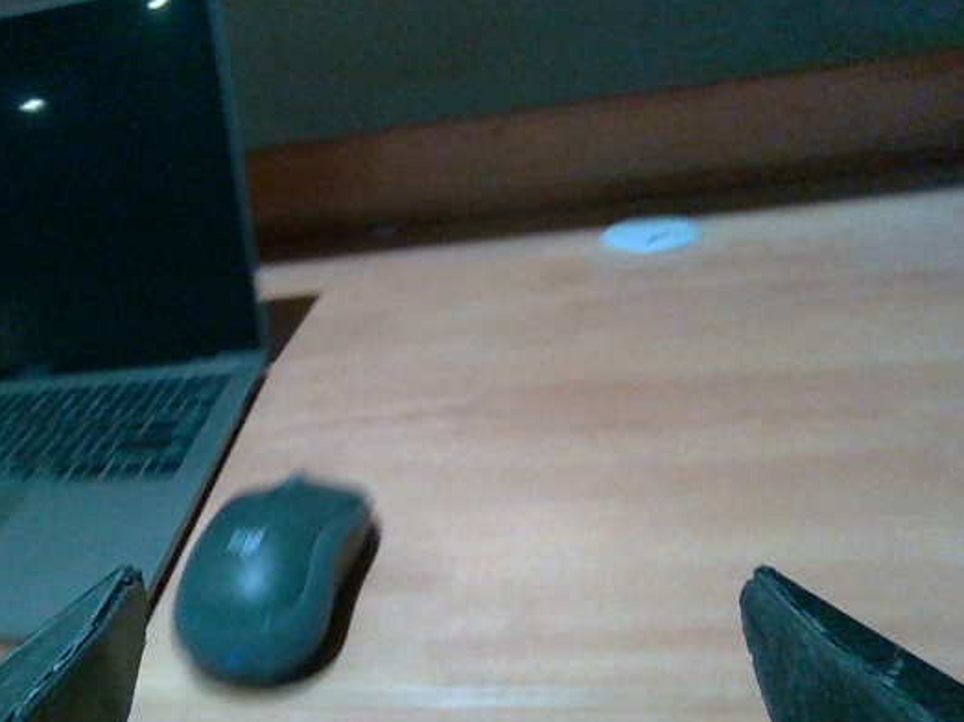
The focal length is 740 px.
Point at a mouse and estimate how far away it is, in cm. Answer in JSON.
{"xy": [273, 577], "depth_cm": 24.5}
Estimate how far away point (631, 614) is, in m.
0.251
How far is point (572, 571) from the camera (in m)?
0.271
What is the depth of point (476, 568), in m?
0.281
